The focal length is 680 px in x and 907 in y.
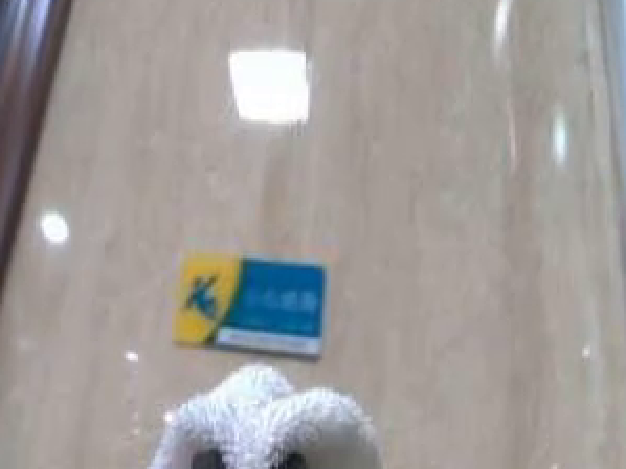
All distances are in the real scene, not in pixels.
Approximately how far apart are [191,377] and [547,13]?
15.79 inches

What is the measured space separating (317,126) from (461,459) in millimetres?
242

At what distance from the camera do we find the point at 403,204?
0.58 metres

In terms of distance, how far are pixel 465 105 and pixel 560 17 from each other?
4.37 inches

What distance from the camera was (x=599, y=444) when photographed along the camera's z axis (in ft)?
1.67

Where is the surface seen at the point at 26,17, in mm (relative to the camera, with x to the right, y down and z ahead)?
(-287, -163, 646)

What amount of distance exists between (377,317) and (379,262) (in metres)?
0.04

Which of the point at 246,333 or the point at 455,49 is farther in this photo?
the point at 455,49

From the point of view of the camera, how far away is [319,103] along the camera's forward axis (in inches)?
24.37

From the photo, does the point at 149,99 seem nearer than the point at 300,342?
No

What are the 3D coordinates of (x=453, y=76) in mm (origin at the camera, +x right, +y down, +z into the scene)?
(120, -105, 627)

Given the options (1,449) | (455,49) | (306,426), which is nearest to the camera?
(306,426)

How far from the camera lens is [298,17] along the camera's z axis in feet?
2.15

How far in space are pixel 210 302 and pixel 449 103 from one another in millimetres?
246

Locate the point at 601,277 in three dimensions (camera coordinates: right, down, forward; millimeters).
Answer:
(216, 25, 556)

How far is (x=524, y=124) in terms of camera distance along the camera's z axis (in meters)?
0.61

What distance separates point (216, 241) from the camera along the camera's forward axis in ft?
1.87

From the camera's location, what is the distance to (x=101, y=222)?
1.901 ft

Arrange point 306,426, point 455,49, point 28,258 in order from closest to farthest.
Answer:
point 306,426, point 28,258, point 455,49

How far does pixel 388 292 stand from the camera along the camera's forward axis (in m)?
0.55

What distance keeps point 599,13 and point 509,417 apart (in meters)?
0.30

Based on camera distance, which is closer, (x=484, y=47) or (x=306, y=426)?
(x=306, y=426)

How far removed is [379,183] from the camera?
58.9 centimetres
